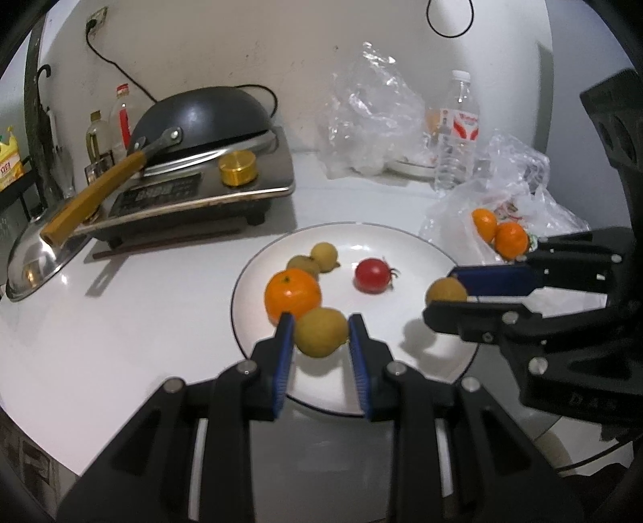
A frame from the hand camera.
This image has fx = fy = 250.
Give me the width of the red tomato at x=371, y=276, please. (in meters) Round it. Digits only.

0.03

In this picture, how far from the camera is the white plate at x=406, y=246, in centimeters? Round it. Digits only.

22

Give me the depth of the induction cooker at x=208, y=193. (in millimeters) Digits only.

226

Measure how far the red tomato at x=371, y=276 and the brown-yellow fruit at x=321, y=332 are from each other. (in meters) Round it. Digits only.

0.09

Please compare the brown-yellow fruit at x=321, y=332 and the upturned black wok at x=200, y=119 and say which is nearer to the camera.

brown-yellow fruit

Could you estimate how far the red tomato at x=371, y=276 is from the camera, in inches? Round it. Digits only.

7

